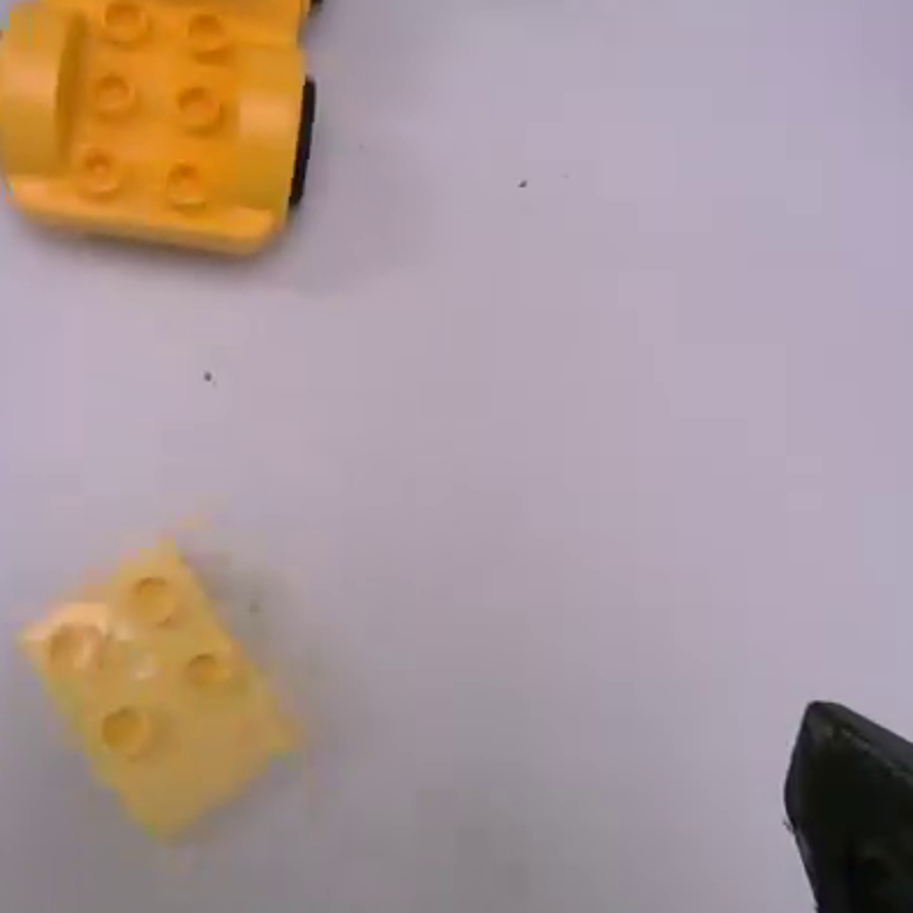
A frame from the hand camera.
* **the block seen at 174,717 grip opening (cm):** 3.1
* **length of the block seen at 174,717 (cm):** 4.5
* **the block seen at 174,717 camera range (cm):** 15.9
